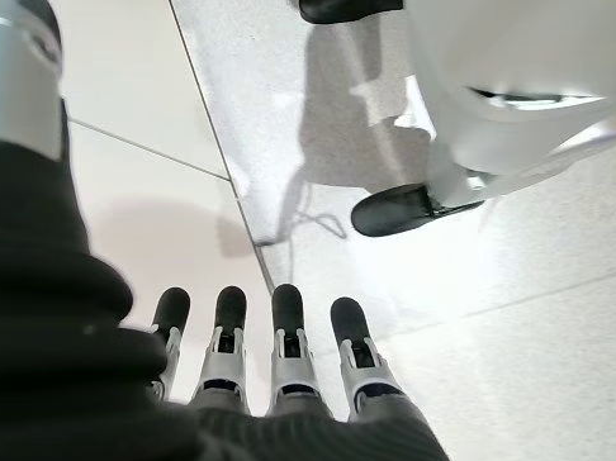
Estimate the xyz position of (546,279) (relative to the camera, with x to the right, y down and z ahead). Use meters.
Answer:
(0.315, 0.065, 0.607)

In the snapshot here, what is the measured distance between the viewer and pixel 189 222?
36.5 cm

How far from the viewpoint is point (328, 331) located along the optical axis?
60.9cm

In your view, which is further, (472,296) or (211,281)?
(472,296)

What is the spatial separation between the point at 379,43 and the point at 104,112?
0.466 meters

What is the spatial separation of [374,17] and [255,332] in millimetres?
497

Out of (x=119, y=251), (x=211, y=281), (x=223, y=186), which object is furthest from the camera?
(x=223, y=186)

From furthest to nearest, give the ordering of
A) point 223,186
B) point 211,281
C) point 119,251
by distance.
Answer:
1. point 223,186
2. point 211,281
3. point 119,251

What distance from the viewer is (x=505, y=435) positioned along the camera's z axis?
0.593 m

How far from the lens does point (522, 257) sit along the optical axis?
609 mm

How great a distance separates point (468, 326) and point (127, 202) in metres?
0.503

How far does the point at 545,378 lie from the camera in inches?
23.54

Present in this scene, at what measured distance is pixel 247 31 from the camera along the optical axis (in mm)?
629

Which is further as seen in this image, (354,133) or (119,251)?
(354,133)

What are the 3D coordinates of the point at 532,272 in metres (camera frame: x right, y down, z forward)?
(0.298, 0.057, 0.608)

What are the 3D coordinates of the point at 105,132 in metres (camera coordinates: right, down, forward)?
(-0.149, -0.073, 0.275)

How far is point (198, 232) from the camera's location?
1.242 feet

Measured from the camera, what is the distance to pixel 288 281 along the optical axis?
0.612 metres

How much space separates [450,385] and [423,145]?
339mm

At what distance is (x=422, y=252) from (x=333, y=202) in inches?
5.67

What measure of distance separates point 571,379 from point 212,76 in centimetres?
66.3

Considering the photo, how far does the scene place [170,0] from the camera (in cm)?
58.3

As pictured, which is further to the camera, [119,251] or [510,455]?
[510,455]
